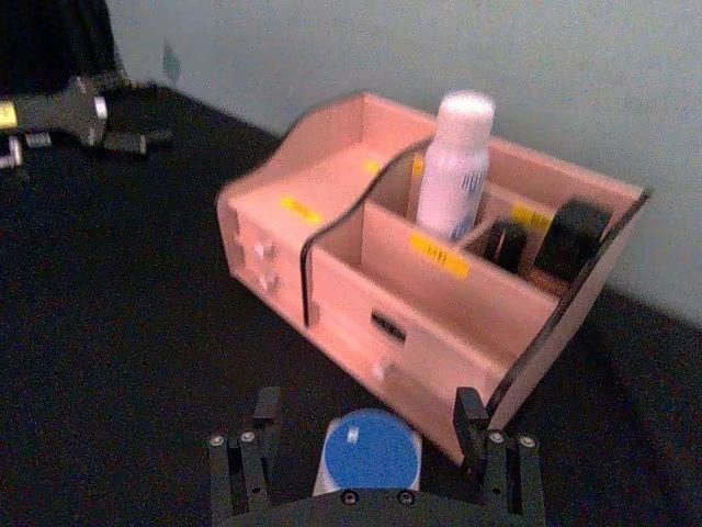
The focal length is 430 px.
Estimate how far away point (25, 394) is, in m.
0.322
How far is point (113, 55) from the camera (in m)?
0.931
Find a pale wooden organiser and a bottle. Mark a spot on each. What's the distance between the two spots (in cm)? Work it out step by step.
Pale wooden organiser: at (410, 312), depth ~ 27.2 cm
Bottle: at (456, 159), depth ~ 28.2 cm
Difference in the image plane ~ 10.3 cm
Depth difference = 28.2 - 27.2 = 1.0 cm
Total distance = sqrt(difference in the image plane**2 + depth difference**2) = sqrt(10.3**2 + 1.0**2) = 10.3 cm
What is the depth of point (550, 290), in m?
0.279
